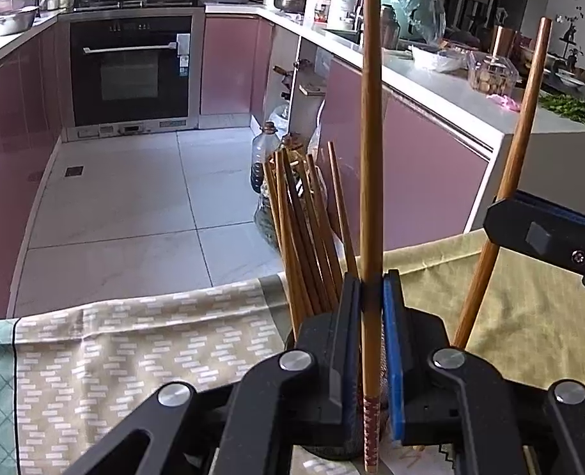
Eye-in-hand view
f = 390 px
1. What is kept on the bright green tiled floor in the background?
The floor isn't bright green; its large tiles are a pale grey.
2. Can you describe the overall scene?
The view looks across a patterned cloth-covered surface into a kitchen with pinkish-purple cabinets and light counters. A bunch of thin brown sticks stands in a dark holder, with another stick upright in front of it. Black gripper parts reach in from the bottom and right side.
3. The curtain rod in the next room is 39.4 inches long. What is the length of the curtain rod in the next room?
The curtain rod is 39.4 inches long.
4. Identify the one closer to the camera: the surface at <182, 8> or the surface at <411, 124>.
The surface at <411, 124>.
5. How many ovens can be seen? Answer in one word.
One
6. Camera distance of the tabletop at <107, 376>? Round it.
Approx. 0.31 metres.
